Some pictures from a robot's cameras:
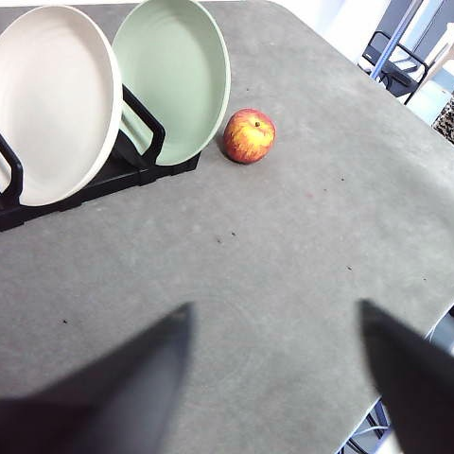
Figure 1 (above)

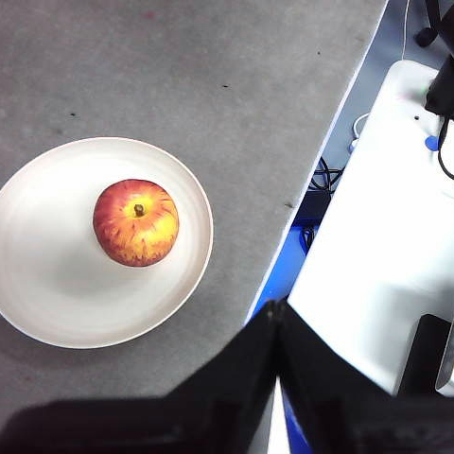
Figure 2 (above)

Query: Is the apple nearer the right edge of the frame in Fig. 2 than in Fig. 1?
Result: no
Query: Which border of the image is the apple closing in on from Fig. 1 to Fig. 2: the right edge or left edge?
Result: left edge
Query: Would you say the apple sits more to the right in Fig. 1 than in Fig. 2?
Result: yes
